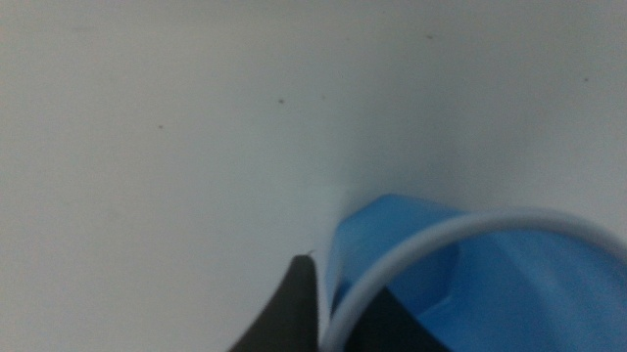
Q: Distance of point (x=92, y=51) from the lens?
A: 14.8 centimeters
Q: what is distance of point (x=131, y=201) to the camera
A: 15.5 centimeters
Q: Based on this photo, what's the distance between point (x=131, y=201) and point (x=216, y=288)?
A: 4.3 centimeters
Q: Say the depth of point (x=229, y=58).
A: 15.1 centimeters
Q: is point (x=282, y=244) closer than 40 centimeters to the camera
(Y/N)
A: Y
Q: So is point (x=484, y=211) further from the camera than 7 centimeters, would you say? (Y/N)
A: Y
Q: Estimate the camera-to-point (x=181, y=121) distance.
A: 15.3 centimeters
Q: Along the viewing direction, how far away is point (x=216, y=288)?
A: 16.2 centimeters
